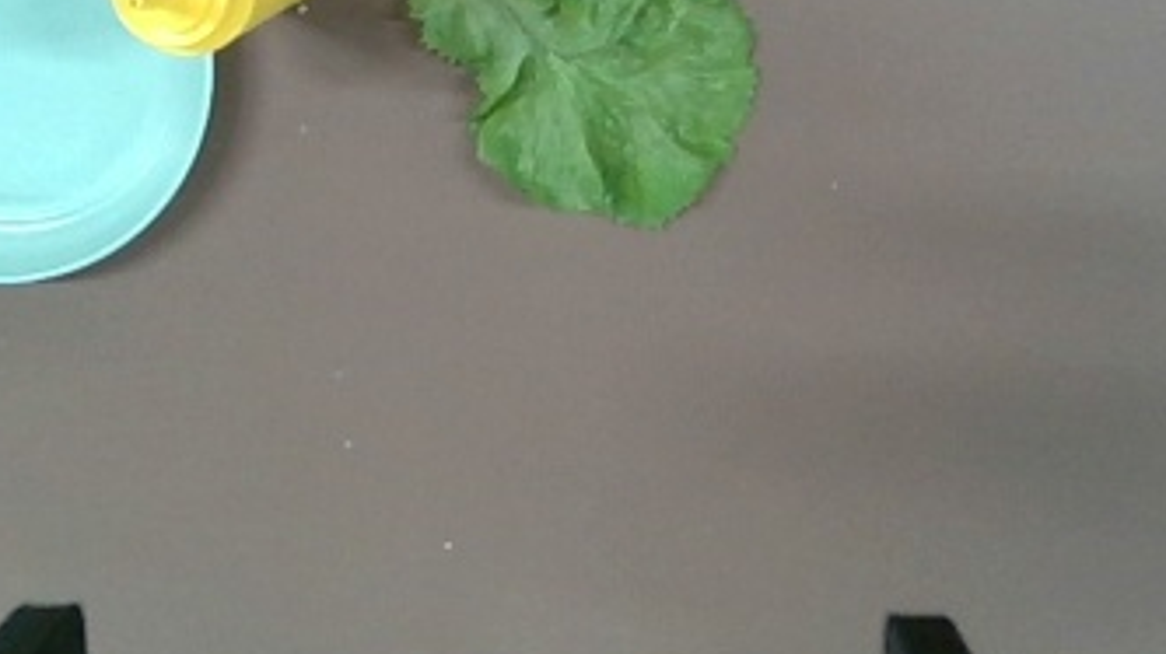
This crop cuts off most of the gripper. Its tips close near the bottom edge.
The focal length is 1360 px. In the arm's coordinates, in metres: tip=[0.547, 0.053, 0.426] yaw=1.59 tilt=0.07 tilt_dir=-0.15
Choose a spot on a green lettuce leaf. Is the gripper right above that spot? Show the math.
Green lettuce leaf: pixel (621, 75)
Spot straight below the gripper: (562, 108)
Offset right in the picture ≈ 0.025 m
Offset up in the picture ≈ 0.014 m
Picture right, in the arm's axes = (cos(yaw), sin(yaw)) = (cos(1.59), sin(1.59)) = (-0.019, 1.000)
Picture up, in the arm's axes = (-sin(yaw), cos(yaw)) = (-1.000, -0.019)
Move = offset right × picture right + offset up × picture up = 0.025 × (-0.019, 1.000) + 0.014 × (-1.000, -0.019) = (-0.014, 0.025) m
Target = tip + move = (0.547, 0.053) + (-0.014, 0.025) = (0.533, 0.078) m
Distance to move = √((-0.014)² + 0.025²) = 0.029 m
Lined up (within 0.02 m)? 0.029 ≥ 0.02, so no
